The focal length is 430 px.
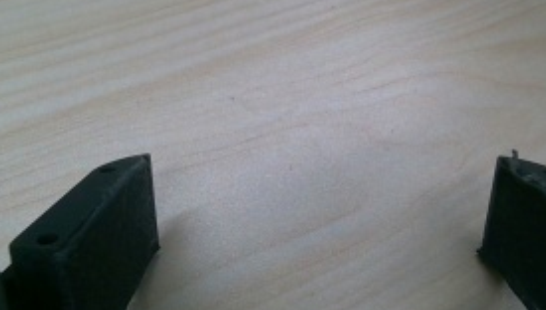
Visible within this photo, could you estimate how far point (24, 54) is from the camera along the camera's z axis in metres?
0.13

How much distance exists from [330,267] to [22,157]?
8.4cm

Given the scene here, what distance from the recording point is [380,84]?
124 millimetres

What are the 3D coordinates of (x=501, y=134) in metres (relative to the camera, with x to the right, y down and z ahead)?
(0.062, -0.006, 0.114)

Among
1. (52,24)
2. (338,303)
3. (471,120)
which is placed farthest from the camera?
(52,24)

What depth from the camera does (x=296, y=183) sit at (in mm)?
109

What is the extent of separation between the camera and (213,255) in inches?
3.95

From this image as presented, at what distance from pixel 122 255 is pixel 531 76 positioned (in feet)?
0.39

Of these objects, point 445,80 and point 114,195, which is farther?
point 445,80

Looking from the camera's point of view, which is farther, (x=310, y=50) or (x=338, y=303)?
(x=310, y=50)

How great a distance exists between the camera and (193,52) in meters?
0.13

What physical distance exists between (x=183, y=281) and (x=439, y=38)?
0.10m

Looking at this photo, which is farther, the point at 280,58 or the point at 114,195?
the point at 280,58

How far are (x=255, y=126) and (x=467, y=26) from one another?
0.08m

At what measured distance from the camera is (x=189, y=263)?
100 mm

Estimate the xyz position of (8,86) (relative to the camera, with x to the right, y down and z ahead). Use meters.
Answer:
(-0.076, -0.020, 0.127)

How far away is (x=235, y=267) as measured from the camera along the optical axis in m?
0.10

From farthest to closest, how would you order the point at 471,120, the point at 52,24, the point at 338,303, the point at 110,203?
the point at 52,24, the point at 471,120, the point at 338,303, the point at 110,203

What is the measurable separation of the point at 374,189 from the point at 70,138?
0.08 m

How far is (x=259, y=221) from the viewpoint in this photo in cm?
10.4

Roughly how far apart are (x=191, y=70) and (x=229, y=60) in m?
0.01

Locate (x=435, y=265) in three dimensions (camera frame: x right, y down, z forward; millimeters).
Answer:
(38, 25, 98)

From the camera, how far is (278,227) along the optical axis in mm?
103
